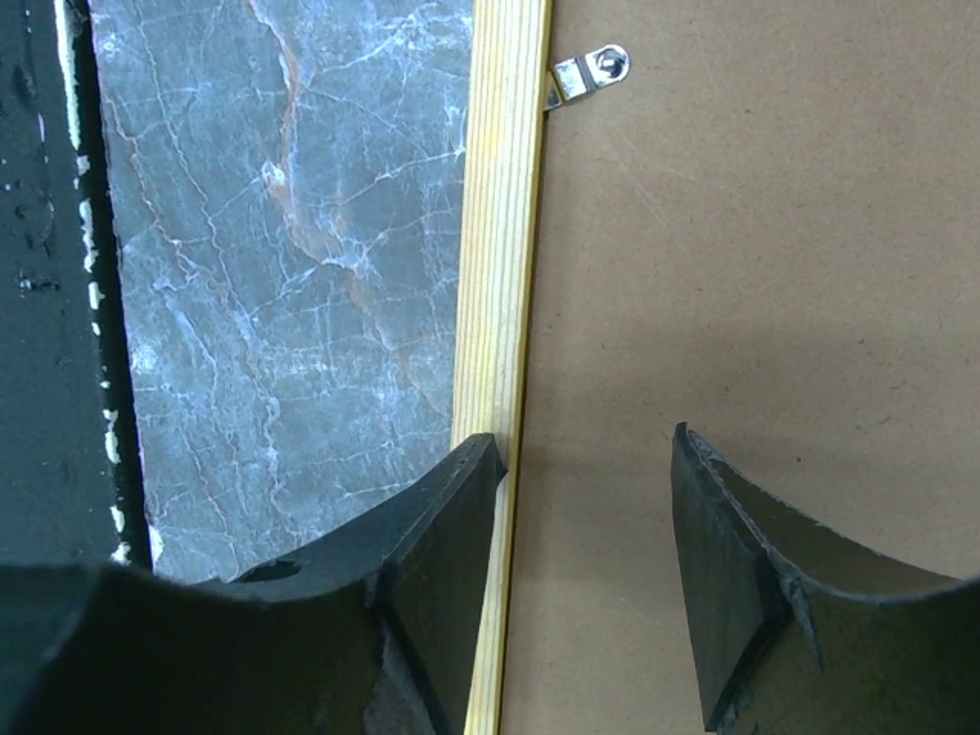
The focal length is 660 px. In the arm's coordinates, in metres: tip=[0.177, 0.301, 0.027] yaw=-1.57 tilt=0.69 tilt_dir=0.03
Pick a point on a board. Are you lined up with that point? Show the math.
Board: at (893, 307)
Going straight down, the gripper lands at: (584, 427)
Offset right in the picture ≈ 0.072 m
Offset up in the picture ≈ 0.030 m
Picture right, in the arm's axes = (cos(yaw), sin(yaw)) = (cos(-1.57), sin(-1.57)) = (0.001, -1.000)
Picture up, in the arm's axes = (-sin(yaw), cos(yaw)) = (1.000, 0.001)
Move = offset right × picture right + offset up × picture up = 0.072 × (0.001, -1.000) + 0.030 × (1.000, 0.001) = (0.030, -0.072) m
Target = tip + move = (0.177, 0.301) + (0.030, -0.072) = (0.207, 0.229) m
Length of the move = √(0.030² + (-0.072)²) = 0.078 m
Lined up (within 0.02 m)? 0.078 ≥ 0.02, so no
